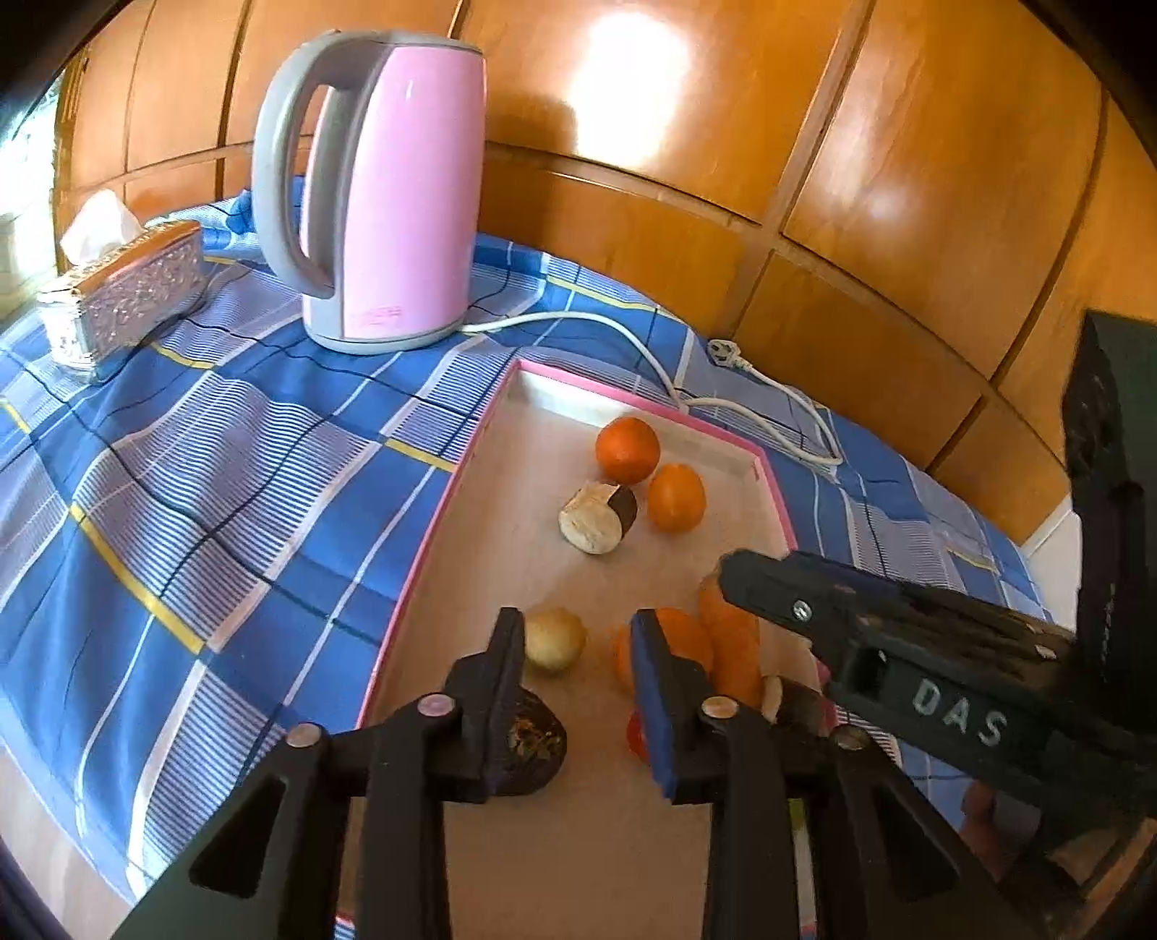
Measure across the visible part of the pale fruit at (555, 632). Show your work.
Real size ≈ 2.5 cm
Edges: (555, 607), (555, 672)
Apparent size = 672 - 607 = 65 px
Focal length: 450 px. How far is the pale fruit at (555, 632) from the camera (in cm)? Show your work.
Distance = focal length * real size / apparent size = 450 * 2.5 / 65 = 17.3 cm
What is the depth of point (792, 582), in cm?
11.3
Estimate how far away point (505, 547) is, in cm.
20.7
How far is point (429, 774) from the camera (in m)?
0.061
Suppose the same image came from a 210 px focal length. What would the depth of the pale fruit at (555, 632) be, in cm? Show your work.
Distance = focal length * real size / apparent size = 210 * 2.5 / 65 = 8.1 cm
